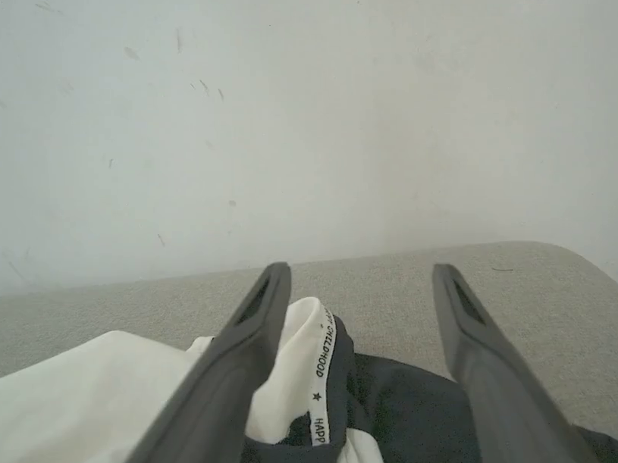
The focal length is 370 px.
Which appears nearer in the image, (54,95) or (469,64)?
(469,64)

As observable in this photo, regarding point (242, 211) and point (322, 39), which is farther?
point (242, 211)

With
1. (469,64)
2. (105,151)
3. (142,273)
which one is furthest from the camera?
(142,273)

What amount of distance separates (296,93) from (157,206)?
270 mm

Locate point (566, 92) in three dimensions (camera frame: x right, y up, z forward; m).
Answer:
(0.344, 0.187, 0.452)

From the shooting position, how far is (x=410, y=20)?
0.433m

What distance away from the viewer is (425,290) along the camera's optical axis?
36.7cm

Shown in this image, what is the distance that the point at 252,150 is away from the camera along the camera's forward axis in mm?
534

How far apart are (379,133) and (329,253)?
206 mm

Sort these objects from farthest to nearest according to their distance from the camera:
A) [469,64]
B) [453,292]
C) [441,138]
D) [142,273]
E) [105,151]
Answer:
[142,273] > [105,151] > [441,138] > [469,64] > [453,292]

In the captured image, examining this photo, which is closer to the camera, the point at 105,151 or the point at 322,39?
the point at 322,39

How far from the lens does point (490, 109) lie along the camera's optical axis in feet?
1.551

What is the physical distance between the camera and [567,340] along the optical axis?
0.281 meters

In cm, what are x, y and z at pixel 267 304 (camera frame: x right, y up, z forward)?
(-1.0, -1.8, 9.6)

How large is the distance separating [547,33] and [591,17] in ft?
0.185

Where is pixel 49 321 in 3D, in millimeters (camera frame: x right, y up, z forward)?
(-268, -94, 426)

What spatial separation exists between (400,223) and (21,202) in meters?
0.569

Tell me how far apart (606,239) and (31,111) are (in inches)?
34.26

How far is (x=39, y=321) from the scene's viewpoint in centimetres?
43.0

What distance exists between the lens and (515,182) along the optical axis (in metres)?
0.518

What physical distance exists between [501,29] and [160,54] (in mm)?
423

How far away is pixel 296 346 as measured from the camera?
0.226 meters

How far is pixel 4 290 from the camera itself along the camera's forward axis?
69.8cm
